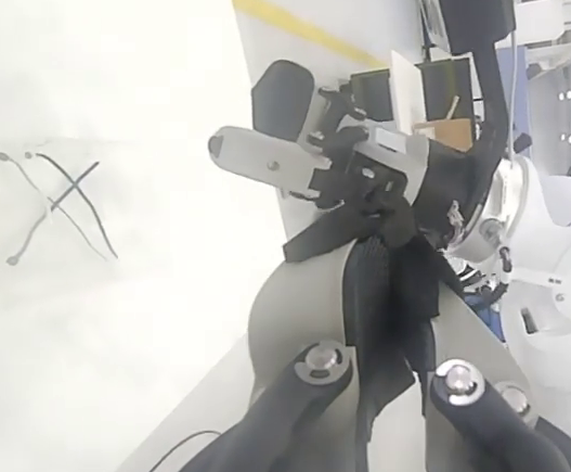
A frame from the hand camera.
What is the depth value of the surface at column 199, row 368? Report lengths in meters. 0.487 m
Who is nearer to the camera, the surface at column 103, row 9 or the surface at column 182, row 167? The surface at column 103, row 9
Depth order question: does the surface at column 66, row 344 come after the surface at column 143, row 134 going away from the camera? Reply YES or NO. NO
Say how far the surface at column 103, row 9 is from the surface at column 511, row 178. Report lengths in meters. 0.345 m
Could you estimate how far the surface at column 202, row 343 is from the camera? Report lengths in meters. 0.495 m
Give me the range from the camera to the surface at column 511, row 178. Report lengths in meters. 0.265 m
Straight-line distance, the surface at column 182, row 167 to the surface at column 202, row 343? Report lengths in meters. 0.169 m
